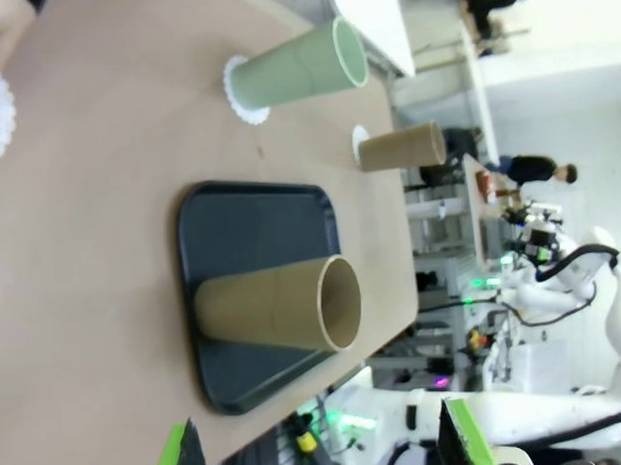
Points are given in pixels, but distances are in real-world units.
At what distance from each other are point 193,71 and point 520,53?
346.6 cm

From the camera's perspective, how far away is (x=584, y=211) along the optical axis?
4.040 m

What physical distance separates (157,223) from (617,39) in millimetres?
3885

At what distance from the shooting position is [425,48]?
3.495 m

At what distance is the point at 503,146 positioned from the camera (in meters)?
4.422

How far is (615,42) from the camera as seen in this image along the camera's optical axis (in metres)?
2.787

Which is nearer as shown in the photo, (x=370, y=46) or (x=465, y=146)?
(x=370, y=46)

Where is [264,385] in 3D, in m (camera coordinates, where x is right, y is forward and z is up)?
(-0.056, 0.528, -0.189)

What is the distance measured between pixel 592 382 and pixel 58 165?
499.1 cm

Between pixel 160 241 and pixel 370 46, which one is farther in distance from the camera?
pixel 370 46

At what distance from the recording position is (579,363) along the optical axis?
12.808ft

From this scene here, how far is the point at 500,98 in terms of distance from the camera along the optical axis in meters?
3.555

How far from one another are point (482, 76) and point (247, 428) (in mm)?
3519

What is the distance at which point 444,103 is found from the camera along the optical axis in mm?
3515

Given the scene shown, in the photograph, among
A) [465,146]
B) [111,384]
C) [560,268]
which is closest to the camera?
[111,384]

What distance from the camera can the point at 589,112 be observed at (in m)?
3.920

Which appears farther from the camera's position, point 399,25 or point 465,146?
point 465,146

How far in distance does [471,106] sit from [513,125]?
1263mm

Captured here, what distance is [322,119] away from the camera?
754 millimetres

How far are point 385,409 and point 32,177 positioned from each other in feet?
2.717

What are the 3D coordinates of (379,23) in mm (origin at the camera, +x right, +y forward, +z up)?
(195, 1148, 583)

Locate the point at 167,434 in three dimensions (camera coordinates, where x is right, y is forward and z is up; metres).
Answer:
(-0.140, 0.392, -0.198)

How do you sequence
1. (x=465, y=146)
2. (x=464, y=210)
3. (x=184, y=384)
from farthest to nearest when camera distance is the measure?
(x=465, y=146) > (x=464, y=210) > (x=184, y=384)
